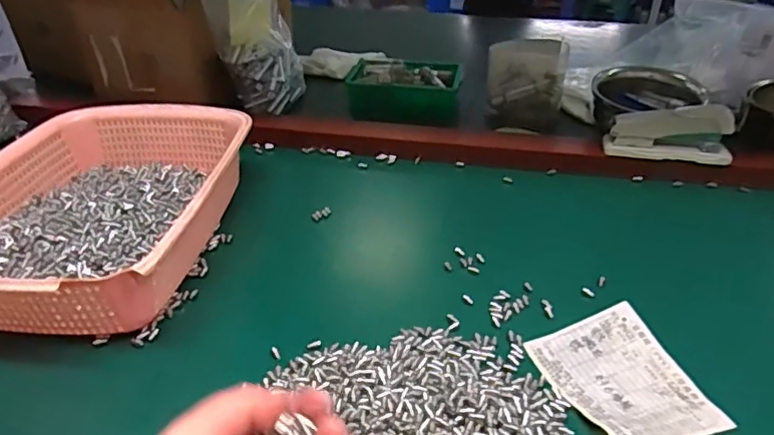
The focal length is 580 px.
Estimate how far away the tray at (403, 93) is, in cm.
76.8
